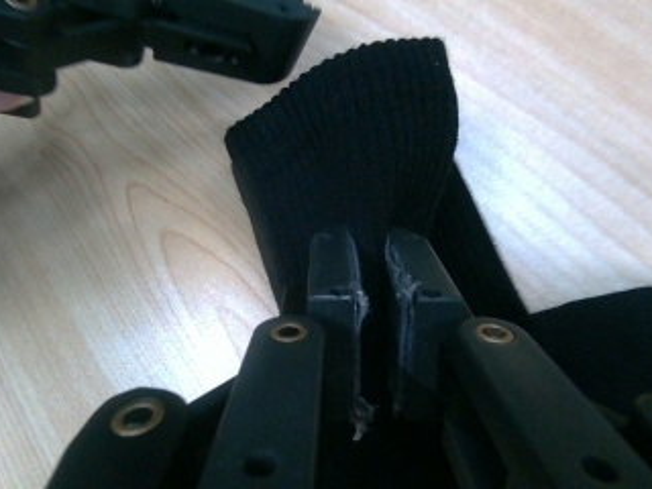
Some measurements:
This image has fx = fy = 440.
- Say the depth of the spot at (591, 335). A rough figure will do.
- about 0.11 m
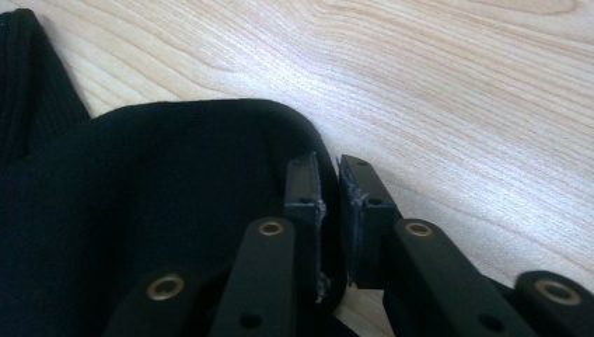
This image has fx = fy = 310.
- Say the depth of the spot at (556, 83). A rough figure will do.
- about 0.12 m
